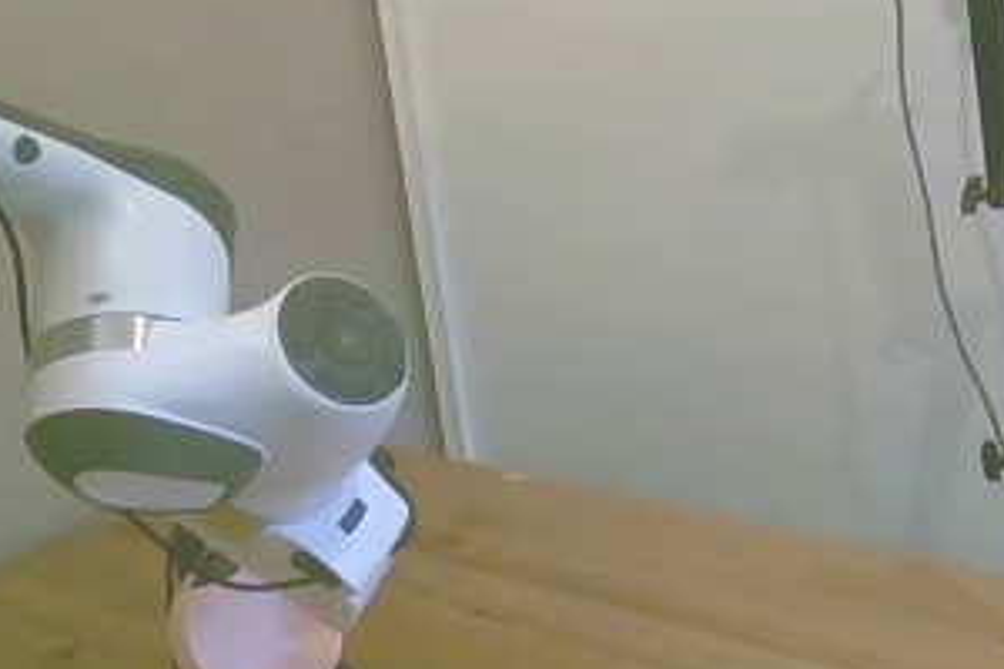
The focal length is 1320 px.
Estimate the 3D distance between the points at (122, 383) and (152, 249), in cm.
7.4
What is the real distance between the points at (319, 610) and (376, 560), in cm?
7.8
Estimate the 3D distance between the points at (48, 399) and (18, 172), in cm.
10.6
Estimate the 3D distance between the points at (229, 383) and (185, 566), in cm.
30.2
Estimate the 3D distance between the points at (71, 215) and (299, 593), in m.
0.277
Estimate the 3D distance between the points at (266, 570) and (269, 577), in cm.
0.6
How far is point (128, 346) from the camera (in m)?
0.607
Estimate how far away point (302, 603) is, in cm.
79.6
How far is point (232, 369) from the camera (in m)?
0.604
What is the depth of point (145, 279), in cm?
62.9
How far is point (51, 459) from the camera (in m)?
0.607
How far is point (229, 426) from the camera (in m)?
0.614
